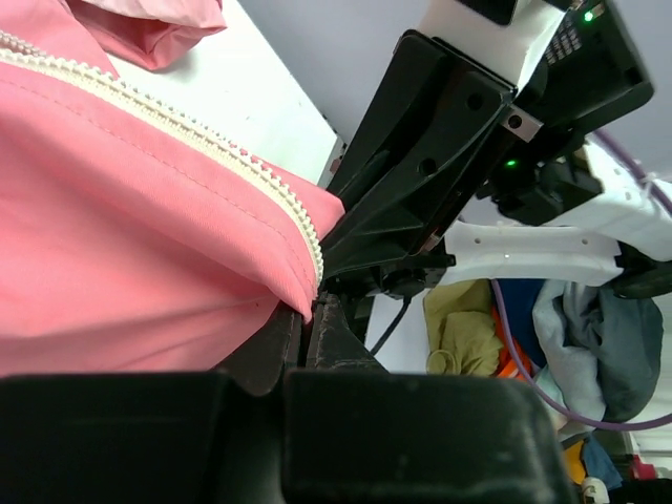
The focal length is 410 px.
(1) Camera-wise, the point at (141,37) or the white zipper teeth at pixel (210,143), which is closer?
Solution: The white zipper teeth at pixel (210,143).
(2) The point at (366,81) vs the point at (467,89): is the first one nearer the camera?
Solution: No.
(3) Find the depth of the point at (27,317). Roughly is fine.
Solution: 124 millimetres.
(4) Tell me how far into the scene the point at (435,312) sits, measured from the camera. Roughly is fine.
Solution: 743 millimetres.
(5) How far is the white zipper teeth at pixel (210,143) located from the point at (435,312)? Roughly is fine.
Solution: 680 millimetres.
